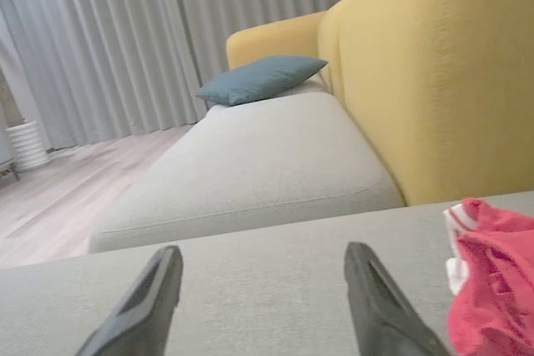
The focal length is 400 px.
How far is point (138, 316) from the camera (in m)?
0.084
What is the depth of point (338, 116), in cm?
109.7
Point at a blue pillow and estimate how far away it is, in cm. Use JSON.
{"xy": [252, 83], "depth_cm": 166.3}
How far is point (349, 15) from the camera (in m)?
1.214
